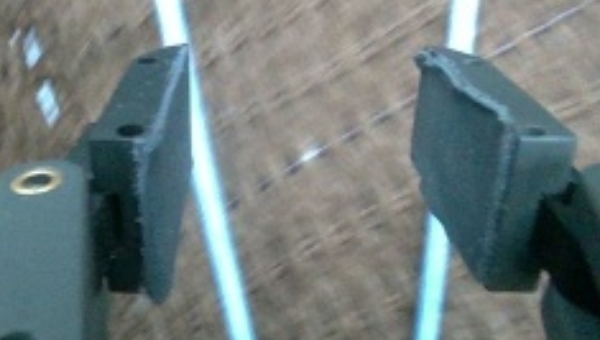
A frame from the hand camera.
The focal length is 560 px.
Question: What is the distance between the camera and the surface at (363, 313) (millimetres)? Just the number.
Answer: 178

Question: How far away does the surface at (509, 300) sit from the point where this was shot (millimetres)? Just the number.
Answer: 175

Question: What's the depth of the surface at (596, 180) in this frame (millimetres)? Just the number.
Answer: 79

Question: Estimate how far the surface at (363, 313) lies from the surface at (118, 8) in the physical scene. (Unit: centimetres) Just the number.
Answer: 13.8

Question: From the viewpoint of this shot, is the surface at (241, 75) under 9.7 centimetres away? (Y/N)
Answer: N

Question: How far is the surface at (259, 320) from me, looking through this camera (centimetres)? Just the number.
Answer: 18.1

